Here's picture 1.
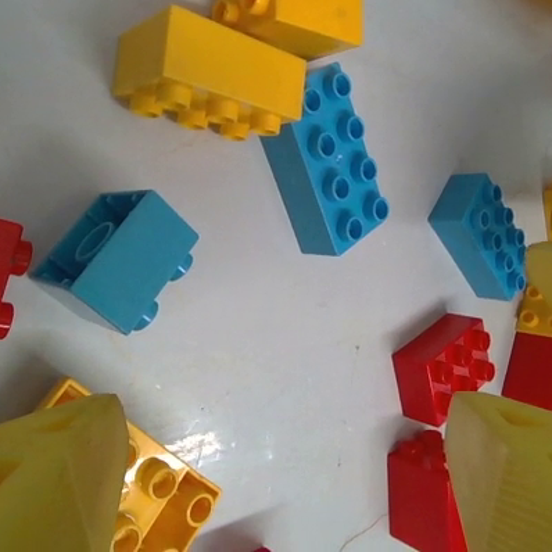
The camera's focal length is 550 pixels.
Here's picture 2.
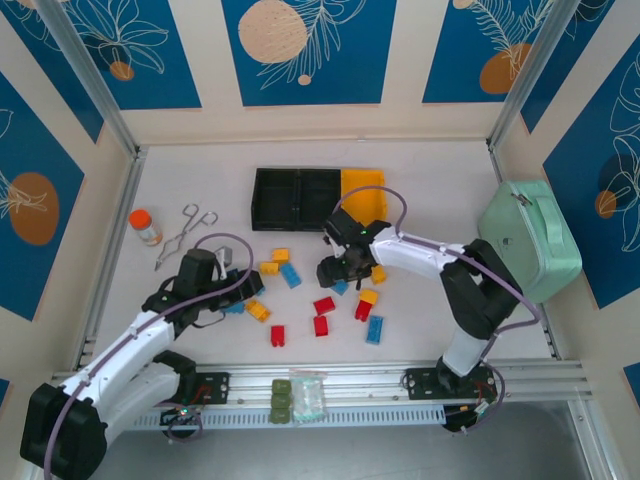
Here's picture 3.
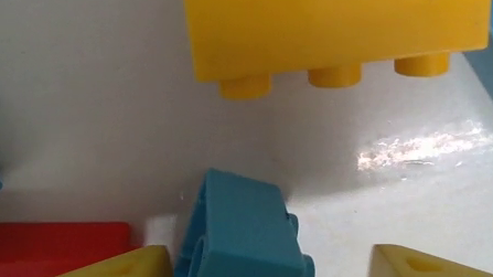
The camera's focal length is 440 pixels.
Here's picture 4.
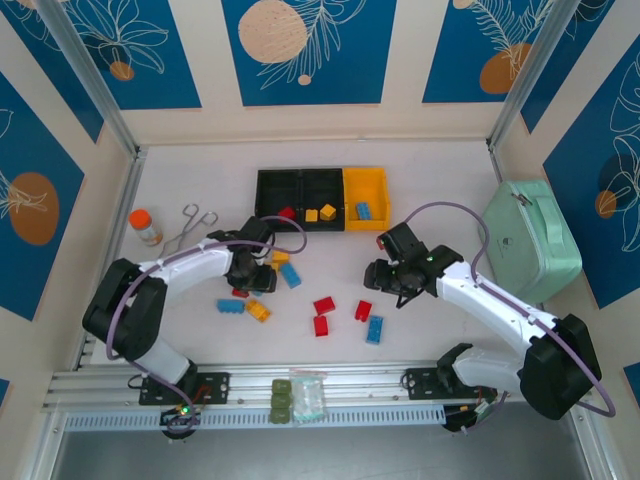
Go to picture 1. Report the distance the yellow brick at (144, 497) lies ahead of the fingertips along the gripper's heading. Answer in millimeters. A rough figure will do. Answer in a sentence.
Depth-wise, along the approach, the yellow brick at (144, 497) lies in front of the fingers by 30 mm.

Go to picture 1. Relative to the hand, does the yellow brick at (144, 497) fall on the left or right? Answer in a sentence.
Relative to the gripper, the yellow brick at (144, 497) is on the left.

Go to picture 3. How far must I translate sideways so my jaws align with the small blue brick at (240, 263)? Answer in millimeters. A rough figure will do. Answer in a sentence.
The lateral shift required before the jaws line up with the small blue brick at (240, 263) is 5 mm to the left.

